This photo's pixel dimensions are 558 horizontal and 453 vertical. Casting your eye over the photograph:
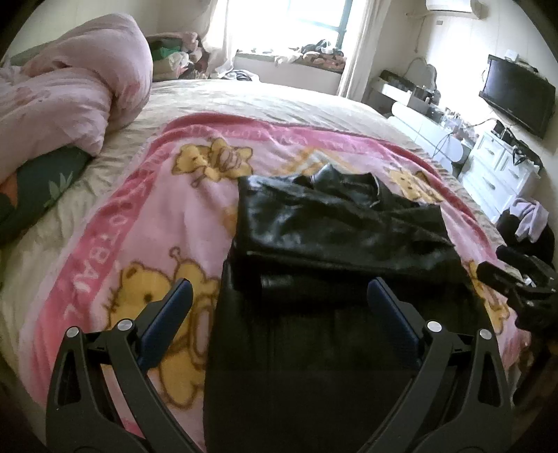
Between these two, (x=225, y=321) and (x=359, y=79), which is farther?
(x=359, y=79)

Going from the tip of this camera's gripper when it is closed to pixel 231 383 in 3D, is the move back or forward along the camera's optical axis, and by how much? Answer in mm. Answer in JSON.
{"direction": "forward", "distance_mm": 26}

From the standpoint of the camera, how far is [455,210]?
18.79 inches

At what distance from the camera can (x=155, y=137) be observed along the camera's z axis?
52.2 cm

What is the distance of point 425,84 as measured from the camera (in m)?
1.715

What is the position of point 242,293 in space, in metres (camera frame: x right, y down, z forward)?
(-0.040, 0.081, 0.232)

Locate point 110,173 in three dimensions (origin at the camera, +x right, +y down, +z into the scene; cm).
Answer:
(-42.6, -12.4, 41.2)

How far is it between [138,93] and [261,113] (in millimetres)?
498

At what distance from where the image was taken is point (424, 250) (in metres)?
0.317

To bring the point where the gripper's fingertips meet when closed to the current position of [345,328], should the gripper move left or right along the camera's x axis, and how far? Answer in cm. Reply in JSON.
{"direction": "right", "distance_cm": 7.9}

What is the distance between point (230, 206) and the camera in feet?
1.190

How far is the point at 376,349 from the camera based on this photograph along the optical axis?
0.201 meters

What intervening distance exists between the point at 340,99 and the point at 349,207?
1445 mm

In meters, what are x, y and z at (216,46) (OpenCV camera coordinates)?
(-0.695, -1.981, 1.738)

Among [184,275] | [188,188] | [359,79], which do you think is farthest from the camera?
[359,79]

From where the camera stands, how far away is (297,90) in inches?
53.25

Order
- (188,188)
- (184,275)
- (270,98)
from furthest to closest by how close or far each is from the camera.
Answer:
(270,98) → (188,188) → (184,275)

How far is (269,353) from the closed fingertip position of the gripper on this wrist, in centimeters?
11.4

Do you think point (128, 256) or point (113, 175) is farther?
point (113, 175)

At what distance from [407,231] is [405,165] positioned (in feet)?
1.407

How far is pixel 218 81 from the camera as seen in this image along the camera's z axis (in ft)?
4.303

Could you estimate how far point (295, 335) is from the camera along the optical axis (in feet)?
0.684

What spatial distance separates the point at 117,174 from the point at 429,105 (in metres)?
2.646

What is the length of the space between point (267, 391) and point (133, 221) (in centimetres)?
32.2

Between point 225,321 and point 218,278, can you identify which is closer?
point 225,321

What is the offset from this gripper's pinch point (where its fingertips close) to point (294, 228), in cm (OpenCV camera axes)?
(2.3, -2.6, 16.6)

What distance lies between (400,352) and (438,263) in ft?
0.990
